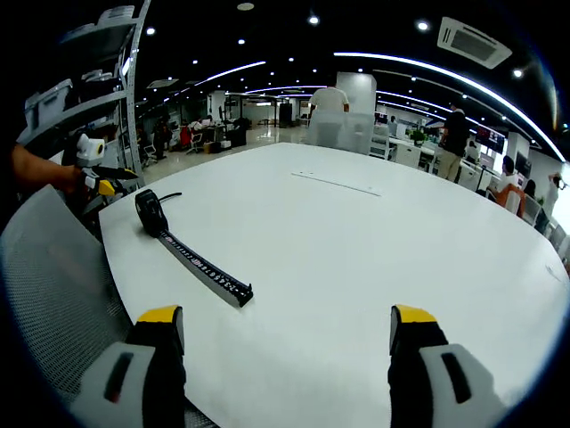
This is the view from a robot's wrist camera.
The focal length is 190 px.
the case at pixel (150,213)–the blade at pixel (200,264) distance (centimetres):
16
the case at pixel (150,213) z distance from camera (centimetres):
29
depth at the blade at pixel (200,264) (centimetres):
25
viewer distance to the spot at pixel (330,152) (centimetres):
97
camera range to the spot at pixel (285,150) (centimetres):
98
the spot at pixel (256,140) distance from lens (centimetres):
503
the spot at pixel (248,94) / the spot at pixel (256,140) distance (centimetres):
228
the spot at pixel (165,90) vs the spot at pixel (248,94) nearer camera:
spot at pixel (165,90)
